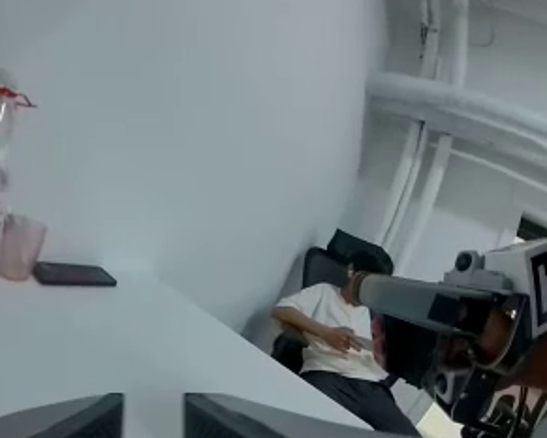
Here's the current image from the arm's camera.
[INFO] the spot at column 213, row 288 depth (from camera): 97.6 centimeters
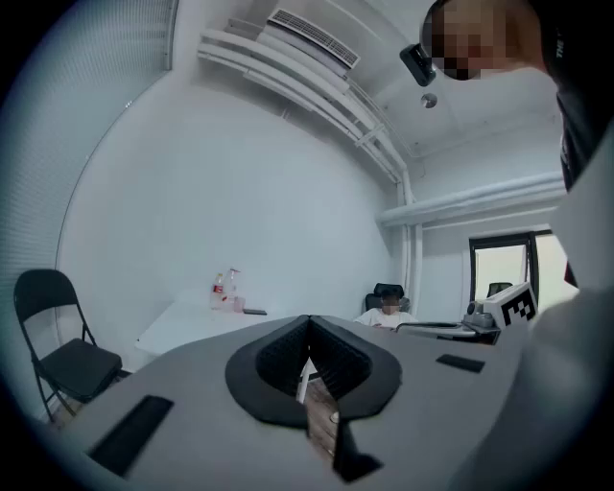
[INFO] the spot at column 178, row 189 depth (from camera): 77.7 centimeters
